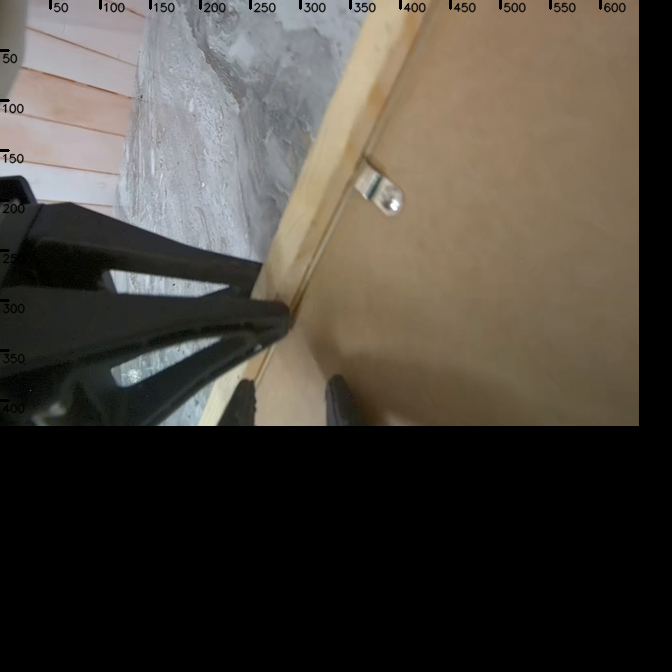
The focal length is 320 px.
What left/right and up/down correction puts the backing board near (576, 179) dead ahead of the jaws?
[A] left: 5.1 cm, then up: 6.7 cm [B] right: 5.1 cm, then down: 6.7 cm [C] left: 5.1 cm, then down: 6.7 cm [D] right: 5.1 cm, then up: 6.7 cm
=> D
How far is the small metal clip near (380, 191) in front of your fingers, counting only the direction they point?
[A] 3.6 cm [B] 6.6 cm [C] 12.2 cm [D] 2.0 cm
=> D
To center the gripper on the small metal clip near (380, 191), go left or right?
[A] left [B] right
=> B
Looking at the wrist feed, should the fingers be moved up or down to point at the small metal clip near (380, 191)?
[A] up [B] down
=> A
